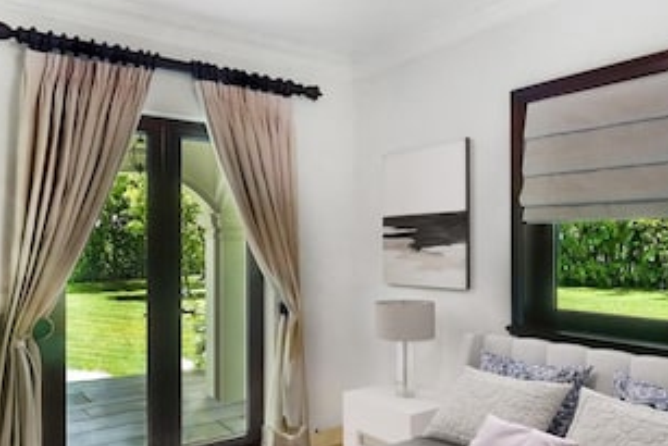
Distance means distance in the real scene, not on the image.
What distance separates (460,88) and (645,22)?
109 centimetres

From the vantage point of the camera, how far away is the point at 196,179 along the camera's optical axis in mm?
3831

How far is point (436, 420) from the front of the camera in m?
2.61

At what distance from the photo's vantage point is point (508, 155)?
10.7ft

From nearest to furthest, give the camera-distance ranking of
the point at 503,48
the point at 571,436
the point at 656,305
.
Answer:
the point at 571,436 → the point at 656,305 → the point at 503,48

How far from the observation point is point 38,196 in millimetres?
3095

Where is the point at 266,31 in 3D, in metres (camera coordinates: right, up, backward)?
(-0.41, 1.18, -3.80)

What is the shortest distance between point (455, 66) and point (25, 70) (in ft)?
7.67

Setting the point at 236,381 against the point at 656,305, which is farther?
the point at 236,381

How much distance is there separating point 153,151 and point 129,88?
408 millimetres

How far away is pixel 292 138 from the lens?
158 inches

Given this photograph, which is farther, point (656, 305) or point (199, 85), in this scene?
point (199, 85)

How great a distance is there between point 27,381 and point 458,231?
2.44 m

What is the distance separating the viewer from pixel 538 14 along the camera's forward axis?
310 centimetres

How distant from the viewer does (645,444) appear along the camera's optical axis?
191 cm

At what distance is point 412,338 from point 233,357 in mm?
1357

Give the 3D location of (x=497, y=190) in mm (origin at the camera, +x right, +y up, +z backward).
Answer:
(915, 175, -3312)

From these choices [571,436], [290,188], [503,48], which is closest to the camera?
[571,436]

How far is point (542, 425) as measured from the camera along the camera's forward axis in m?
2.28

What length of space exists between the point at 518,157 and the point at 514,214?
30 cm

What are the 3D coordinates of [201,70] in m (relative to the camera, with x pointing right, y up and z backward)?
(-0.79, 0.90, -3.66)

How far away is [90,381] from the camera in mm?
3433
